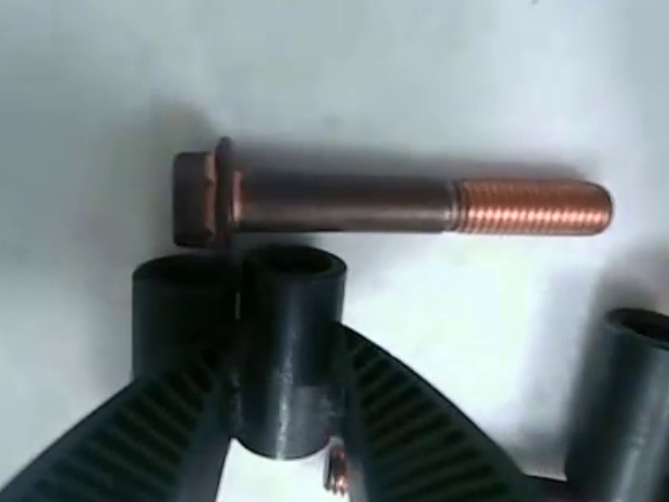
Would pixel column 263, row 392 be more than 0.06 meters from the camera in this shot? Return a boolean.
true
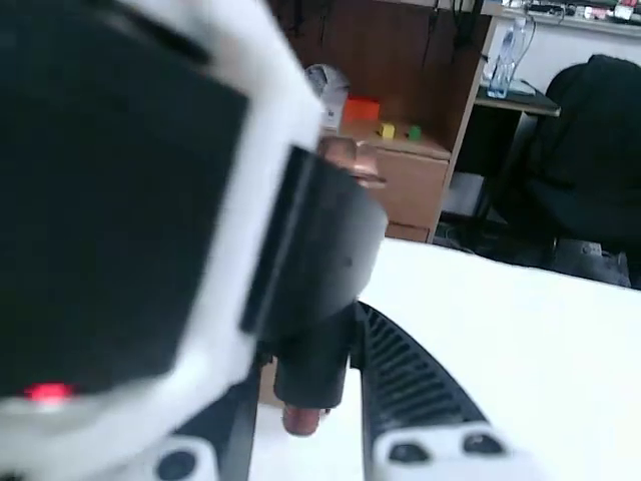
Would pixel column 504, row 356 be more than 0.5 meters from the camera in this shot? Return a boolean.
false
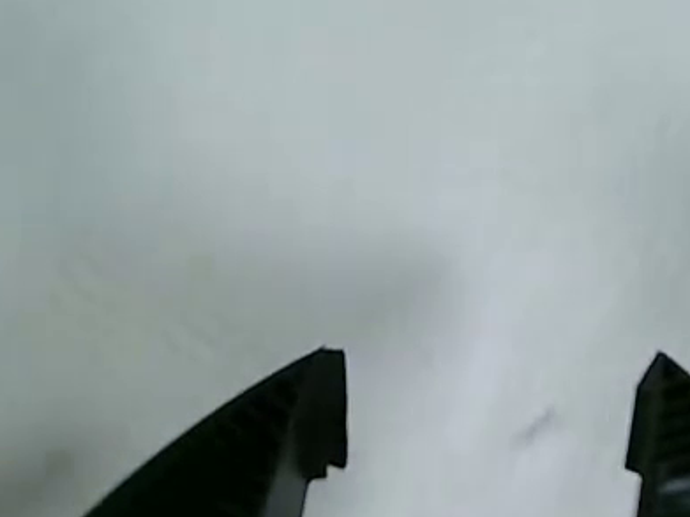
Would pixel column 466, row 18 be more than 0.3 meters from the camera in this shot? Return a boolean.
false
